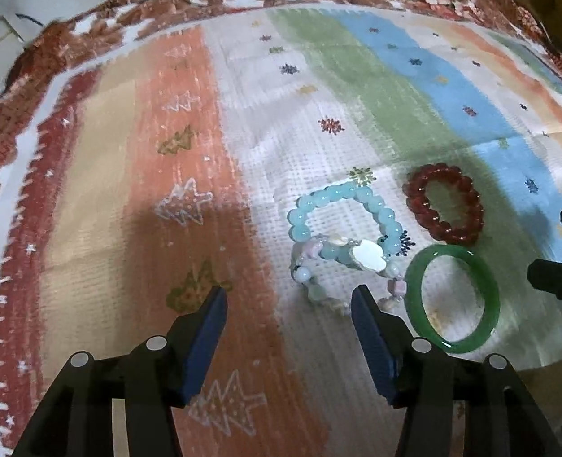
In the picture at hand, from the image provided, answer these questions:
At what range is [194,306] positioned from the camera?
153 millimetres

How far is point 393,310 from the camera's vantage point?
148 mm

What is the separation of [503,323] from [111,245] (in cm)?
28.6

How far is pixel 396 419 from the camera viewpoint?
0.377 feet

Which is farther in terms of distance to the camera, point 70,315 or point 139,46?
point 139,46

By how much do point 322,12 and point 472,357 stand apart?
1.792ft

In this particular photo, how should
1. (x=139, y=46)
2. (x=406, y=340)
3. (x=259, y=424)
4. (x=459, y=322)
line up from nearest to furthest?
1. (x=406, y=340)
2. (x=259, y=424)
3. (x=459, y=322)
4. (x=139, y=46)

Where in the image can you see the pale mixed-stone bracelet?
(338, 274)

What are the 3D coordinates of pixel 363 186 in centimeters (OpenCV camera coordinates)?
(6.0, -3.0, 19.3)

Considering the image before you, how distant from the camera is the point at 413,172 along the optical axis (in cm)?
20.1

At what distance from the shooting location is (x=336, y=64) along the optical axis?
287 millimetres

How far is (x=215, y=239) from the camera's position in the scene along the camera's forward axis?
6.89 inches

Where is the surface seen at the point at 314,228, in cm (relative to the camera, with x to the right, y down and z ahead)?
(2.2, 0.0, 17.8)

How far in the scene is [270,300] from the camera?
0.508ft

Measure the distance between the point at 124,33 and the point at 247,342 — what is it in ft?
2.06

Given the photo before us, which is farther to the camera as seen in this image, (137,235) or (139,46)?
(139,46)

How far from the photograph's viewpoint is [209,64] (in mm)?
292

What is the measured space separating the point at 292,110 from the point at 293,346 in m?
0.20
